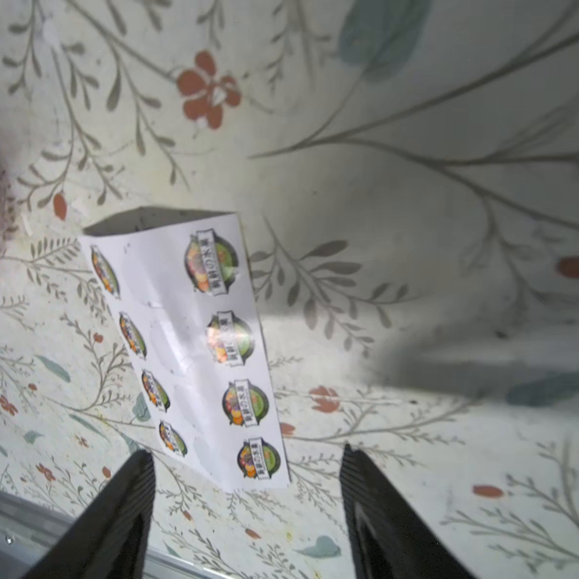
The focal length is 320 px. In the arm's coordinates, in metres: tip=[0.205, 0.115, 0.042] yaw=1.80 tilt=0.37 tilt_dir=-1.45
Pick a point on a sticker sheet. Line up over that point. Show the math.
Sticker sheet: pixel (190, 351)
Where the gripper would land: (288, 388)
Gap right in the image ≈ -0.043 m
Gap up in the image ≈ 0.005 m
Image right, in the arm's axes = (cos(yaw), sin(yaw)) = (cos(1.80), sin(1.80)) = (-0.227, 0.974)
Image up, in the arm's axes = (-sin(yaw), cos(yaw)) = (-0.974, -0.227)
Move = gap right * image right + gap up * image up = -0.043 * (-0.227, 0.974) + 0.005 * (-0.974, -0.227) = (0.005, -0.043) m
Goal = tip + move = (0.205, 0.115) + (0.005, -0.043) = (0.210, 0.072) m
Length of the move = sqrt(0.005^2 + (-0.043)^2) = 0.043 m
Lined up before moving (within 0.02 m)? 0.043 >= 0.02, so no
